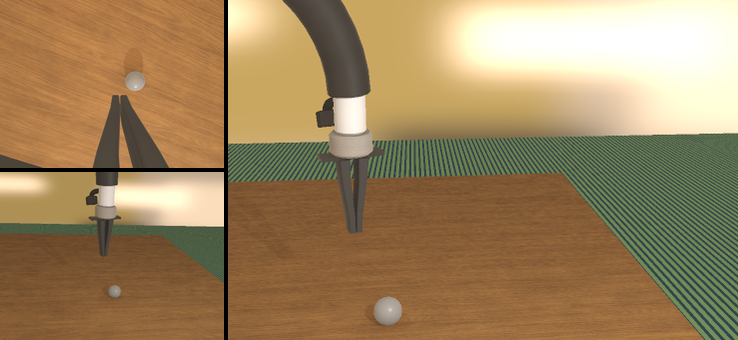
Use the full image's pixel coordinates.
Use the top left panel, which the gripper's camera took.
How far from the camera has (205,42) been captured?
0.946 feet

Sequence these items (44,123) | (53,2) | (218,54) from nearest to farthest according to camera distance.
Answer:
(53,2) → (218,54) → (44,123)

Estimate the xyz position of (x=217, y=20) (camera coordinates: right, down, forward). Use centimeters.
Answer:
(22.4, -13.3, 27.7)

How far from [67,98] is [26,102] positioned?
0.101 metres

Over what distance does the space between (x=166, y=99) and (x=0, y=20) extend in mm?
408

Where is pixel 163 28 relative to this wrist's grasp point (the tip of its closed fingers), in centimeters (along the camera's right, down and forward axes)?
(10.1, -14.3, 12.8)

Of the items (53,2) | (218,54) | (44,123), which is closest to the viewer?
(53,2)

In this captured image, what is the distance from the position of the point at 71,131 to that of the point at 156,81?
0.250 m

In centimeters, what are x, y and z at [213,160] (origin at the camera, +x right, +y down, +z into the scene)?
(28.9, 21.9, 37.4)

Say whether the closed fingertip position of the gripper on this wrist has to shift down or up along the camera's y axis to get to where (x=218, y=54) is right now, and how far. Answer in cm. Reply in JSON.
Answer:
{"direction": "up", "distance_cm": 9.0}

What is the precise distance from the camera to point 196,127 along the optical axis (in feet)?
1.131

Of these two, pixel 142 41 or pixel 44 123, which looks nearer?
pixel 142 41

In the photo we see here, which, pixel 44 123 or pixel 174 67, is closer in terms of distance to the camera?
pixel 174 67

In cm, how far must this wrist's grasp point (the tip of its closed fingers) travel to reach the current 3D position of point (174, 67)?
21.1

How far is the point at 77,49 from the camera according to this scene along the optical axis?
29.1cm

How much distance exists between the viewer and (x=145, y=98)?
1.057 feet

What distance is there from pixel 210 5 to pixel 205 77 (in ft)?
0.500

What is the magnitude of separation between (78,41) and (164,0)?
0.643 ft

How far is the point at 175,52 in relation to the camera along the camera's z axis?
293mm

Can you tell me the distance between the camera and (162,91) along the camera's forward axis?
12.51 inches

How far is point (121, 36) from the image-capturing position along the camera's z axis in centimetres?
28.4

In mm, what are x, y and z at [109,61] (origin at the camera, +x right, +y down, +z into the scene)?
(-6, -52, 298)

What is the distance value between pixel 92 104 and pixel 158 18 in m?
0.244

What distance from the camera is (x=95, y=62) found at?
0.298 m

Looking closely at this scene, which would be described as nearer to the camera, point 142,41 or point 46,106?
point 142,41

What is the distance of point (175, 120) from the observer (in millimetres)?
339

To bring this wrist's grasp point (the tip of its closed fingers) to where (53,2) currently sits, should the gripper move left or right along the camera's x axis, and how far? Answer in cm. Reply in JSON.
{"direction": "left", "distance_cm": 12.6}
